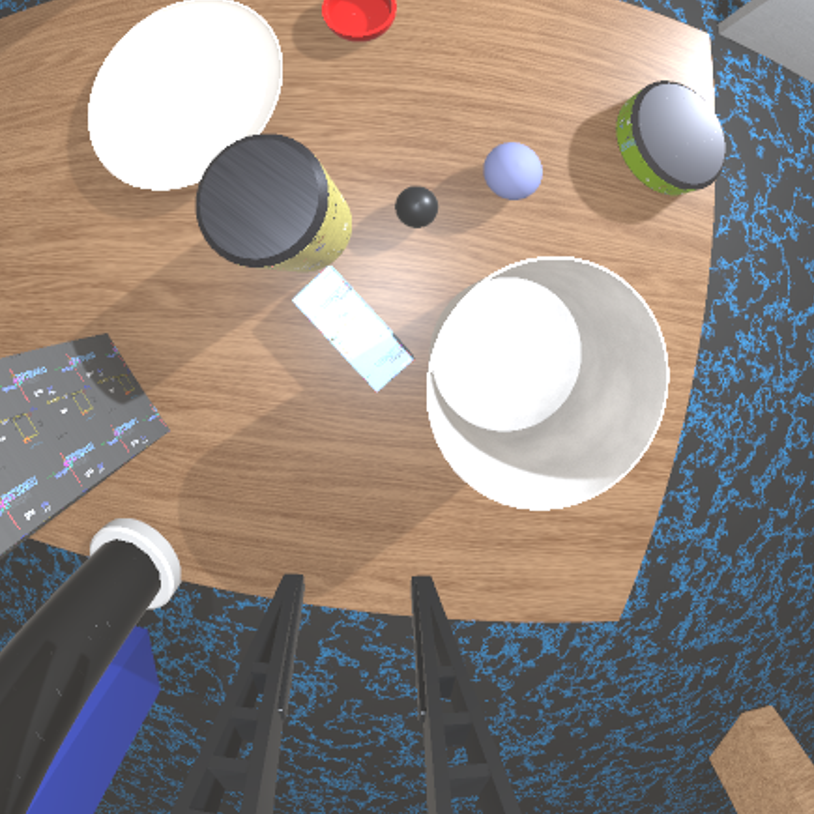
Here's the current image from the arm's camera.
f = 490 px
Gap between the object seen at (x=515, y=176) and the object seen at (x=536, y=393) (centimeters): 5.0
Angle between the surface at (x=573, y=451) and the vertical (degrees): 4
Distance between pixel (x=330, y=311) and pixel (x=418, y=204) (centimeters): 9.0
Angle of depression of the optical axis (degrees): 75
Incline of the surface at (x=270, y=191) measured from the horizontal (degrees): 0
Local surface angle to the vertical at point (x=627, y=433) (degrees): 4
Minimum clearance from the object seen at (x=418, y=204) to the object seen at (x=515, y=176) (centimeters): 3.6
